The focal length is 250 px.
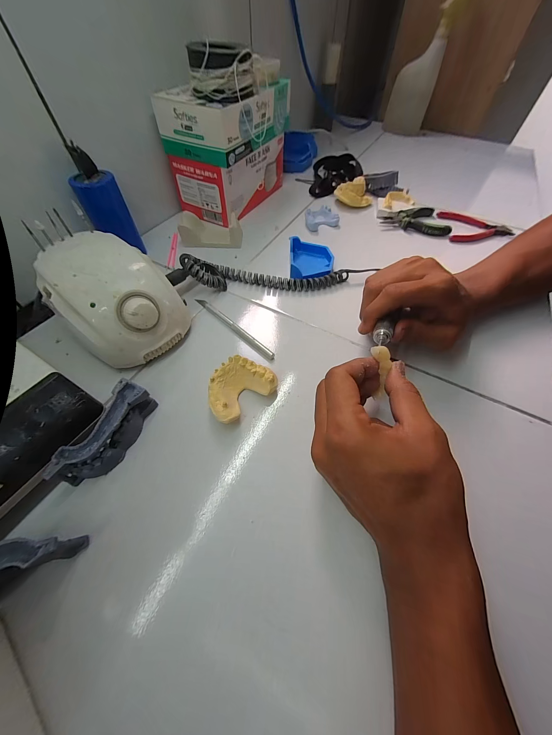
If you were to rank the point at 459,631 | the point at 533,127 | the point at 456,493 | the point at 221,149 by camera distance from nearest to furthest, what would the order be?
1. the point at 459,631
2. the point at 456,493
3. the point at 221,149
4. the point at 533,127

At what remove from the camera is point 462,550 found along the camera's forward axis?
134 millimetres

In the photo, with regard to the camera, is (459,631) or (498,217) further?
(498,217)

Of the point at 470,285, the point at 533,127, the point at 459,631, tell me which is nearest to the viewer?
the point at 459,631

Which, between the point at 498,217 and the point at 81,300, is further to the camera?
the point at 498,217

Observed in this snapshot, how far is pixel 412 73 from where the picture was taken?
0.630 m

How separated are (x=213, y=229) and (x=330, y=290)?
0.230 m

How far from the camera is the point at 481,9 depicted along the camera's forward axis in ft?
2.001

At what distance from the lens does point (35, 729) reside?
13.7 cm

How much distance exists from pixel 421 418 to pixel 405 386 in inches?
1.07

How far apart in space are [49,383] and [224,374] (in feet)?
0.437

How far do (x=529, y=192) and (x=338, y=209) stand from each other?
145.5 centimetres

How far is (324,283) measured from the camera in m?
0.344

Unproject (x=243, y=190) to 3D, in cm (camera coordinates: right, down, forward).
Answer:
(-5.3, -28.6, 40.5)

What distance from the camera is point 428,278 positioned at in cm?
23.0

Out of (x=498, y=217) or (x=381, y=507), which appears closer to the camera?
(x=381, y=507)

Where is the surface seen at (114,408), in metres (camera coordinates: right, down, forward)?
(-0.140, 0.035, 0.217)

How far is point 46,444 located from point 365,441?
0.743 feet

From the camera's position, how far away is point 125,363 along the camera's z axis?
256 mm

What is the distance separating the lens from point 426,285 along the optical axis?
224 mm

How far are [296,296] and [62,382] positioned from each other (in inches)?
10.50

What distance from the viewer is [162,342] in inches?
10.32

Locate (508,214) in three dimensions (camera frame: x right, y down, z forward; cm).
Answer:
(121.7, -80.2, 131.2)
